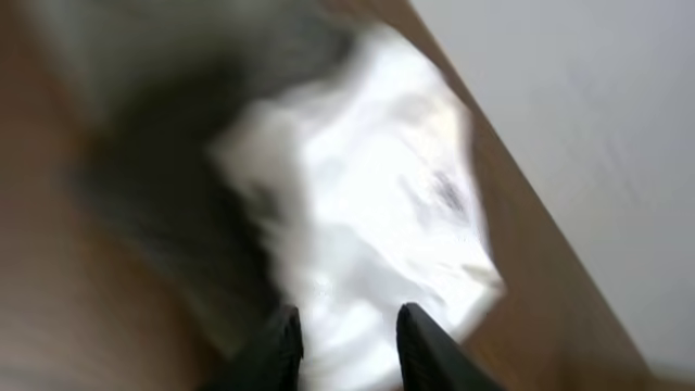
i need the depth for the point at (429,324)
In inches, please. 3
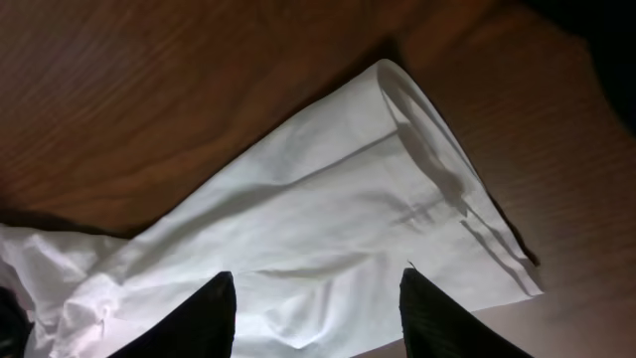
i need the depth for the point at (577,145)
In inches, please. 6
